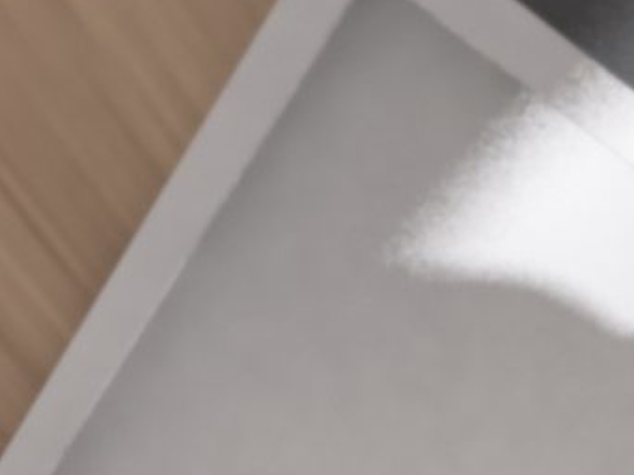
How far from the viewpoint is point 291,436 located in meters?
0.112

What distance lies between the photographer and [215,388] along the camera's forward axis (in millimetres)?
111

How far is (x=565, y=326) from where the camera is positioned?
0.103 metres

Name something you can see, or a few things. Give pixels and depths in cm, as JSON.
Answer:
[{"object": "tray", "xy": [446, 382], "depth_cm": 10.7}]

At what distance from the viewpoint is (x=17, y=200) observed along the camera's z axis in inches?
4.37

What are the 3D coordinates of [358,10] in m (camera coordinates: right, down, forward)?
(0.005, -0.027, 0.096)

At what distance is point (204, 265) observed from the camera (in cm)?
10.7

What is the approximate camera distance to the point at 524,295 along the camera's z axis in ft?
0.338

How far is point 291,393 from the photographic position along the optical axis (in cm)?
11.0

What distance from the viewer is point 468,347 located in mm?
106
